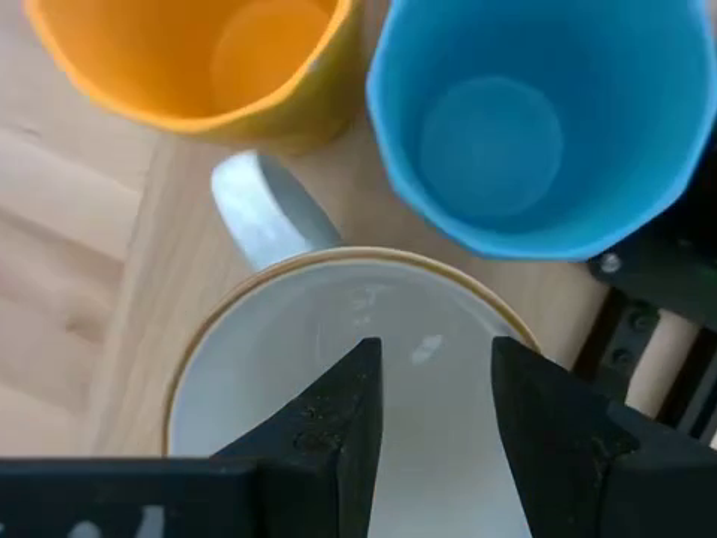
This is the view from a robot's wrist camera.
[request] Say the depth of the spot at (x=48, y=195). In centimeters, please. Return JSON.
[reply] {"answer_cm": 29.4}
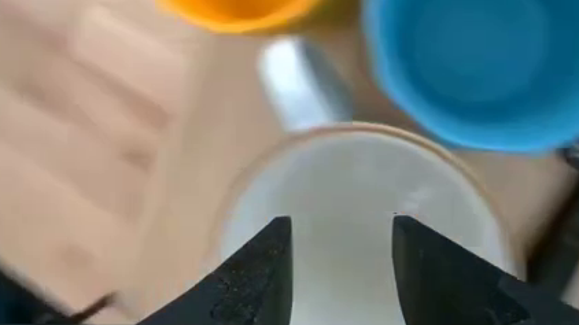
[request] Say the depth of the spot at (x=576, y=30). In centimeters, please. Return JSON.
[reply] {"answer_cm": 18.3}
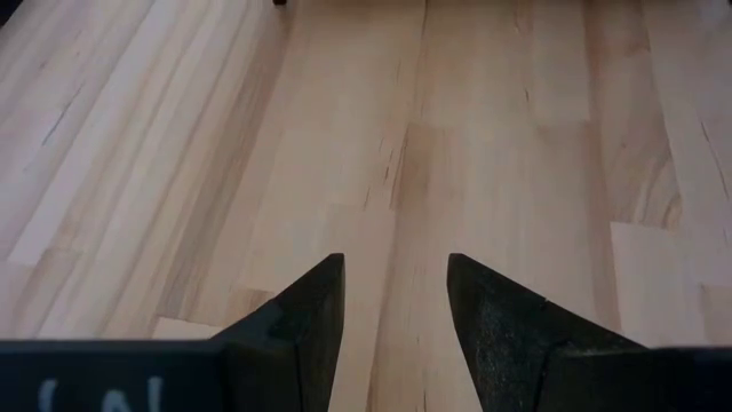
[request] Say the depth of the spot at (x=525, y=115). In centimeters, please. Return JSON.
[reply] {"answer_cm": 27.7}
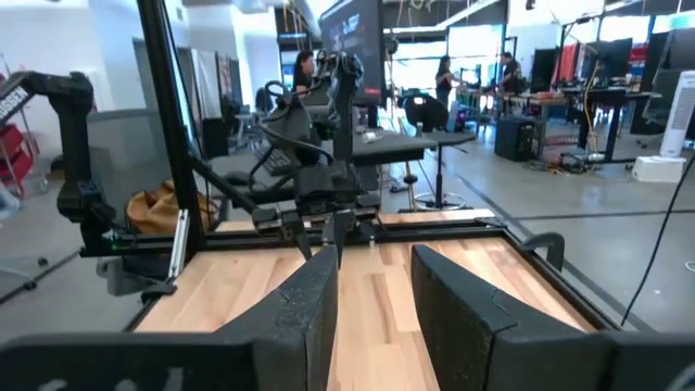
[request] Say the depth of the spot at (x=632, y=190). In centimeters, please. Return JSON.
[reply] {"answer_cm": 367.0}
